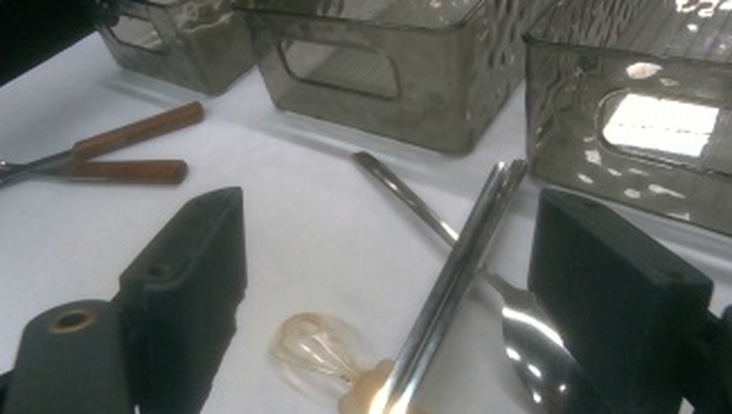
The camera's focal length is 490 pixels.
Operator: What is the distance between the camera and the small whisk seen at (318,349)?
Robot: 20.3 cm
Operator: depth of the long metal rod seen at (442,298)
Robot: 19.1 cm
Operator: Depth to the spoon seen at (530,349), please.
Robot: 18.3 cm
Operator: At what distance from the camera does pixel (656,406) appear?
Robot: 7.5 cm
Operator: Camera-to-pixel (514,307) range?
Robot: 19.1 cm
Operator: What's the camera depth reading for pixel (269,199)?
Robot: 27.7 cm
